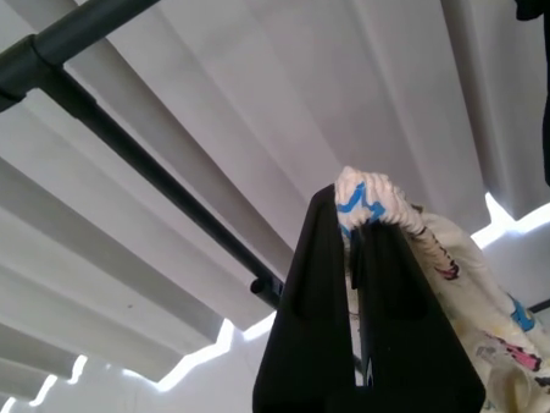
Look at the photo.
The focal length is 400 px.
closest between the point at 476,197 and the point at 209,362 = the point at 476,197
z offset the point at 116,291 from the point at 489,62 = 0.35 meters
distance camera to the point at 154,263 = 1.17 meters
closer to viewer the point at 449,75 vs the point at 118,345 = the point at 449,75
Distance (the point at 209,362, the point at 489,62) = 1.24 meters
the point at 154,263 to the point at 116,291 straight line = 0.14 meters
